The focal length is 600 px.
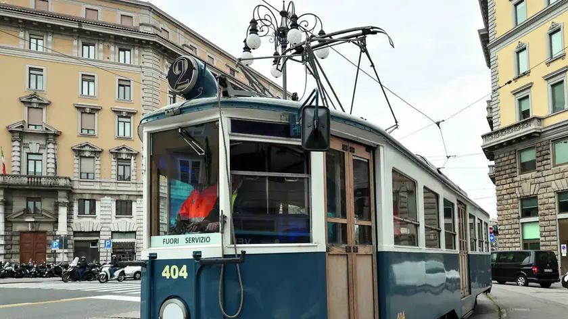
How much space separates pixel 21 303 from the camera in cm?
1474

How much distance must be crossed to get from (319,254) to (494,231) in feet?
81.4

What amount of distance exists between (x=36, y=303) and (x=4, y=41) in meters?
29.0

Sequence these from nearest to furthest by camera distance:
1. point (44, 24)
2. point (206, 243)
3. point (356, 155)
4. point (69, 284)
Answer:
point (206, 243), point (356, 155), point (69, 284), point (44, 24)

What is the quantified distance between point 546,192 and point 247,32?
2311cm

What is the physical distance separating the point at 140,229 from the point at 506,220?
2357cm

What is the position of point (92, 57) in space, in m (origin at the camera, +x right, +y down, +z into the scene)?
(-13.11, -7.03, 41.12)

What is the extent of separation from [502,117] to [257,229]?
32.2 metres

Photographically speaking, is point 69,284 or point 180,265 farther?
point 69,284

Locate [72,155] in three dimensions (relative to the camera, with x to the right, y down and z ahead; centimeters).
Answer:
(-1424, -25, 4025)

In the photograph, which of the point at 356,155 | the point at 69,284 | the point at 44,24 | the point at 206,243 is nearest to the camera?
the point at 206,243

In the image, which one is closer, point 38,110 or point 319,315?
point 319,315

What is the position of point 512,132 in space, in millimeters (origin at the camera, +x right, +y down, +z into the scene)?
(12299, -1439, 32281)

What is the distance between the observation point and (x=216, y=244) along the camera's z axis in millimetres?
4184

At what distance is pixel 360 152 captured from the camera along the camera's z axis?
5.38 metres

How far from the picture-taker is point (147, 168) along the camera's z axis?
4914 mm

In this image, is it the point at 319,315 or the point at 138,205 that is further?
the point at 138,205

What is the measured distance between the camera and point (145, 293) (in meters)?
4.57

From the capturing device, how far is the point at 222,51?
4797 cm

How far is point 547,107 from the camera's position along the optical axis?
3033 centimetres

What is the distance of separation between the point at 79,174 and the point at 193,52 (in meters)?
12.5

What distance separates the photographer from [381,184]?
5555mm

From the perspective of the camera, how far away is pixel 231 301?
415 centimetres
